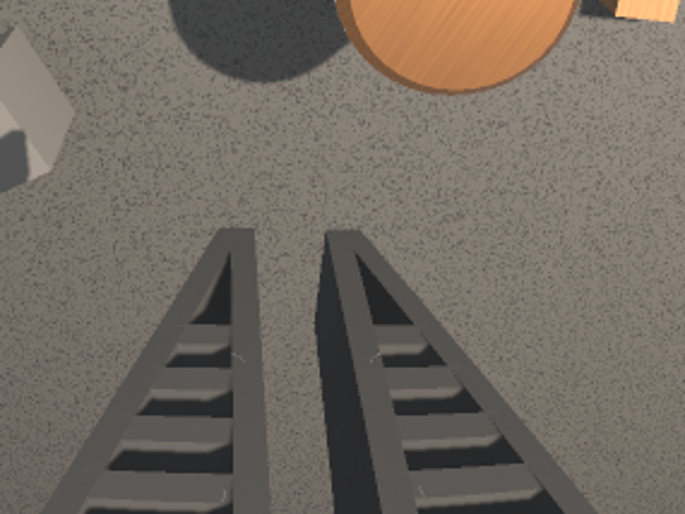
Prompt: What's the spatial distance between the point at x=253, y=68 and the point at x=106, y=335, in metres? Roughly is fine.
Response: 0.19

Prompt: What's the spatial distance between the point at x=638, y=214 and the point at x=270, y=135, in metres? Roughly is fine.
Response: 0.21

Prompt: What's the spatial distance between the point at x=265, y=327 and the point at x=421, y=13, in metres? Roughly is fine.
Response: 0.26

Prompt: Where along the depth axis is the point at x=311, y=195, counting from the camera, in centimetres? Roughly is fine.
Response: 37

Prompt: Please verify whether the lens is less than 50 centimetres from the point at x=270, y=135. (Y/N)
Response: Y

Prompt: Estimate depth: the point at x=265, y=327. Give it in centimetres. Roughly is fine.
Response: 43

